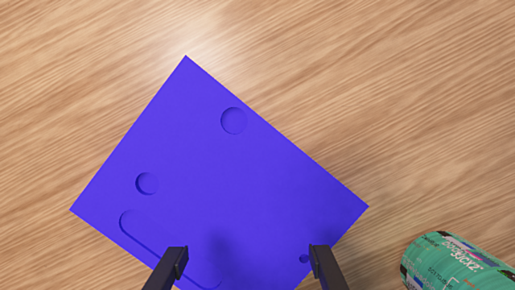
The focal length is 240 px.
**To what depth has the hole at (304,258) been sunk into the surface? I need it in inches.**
approximately 0.4 inches

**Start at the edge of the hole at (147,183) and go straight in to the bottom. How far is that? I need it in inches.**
approximately 0.2 inches

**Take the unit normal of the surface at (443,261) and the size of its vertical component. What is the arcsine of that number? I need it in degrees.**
approximately 0°

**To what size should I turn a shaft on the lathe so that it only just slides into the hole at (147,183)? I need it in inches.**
approximately 0.8 inches

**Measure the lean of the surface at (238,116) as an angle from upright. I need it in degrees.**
approximately 90°

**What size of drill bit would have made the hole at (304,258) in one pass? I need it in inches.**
approximately 0.4 inches

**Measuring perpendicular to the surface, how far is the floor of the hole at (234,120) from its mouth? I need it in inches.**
approximately 0.2 inches

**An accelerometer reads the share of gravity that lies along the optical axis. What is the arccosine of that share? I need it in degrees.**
approximately 7°

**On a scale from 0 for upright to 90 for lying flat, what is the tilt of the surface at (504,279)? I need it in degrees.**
approximately 0°

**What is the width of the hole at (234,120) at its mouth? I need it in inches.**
approximately 0.9 inches

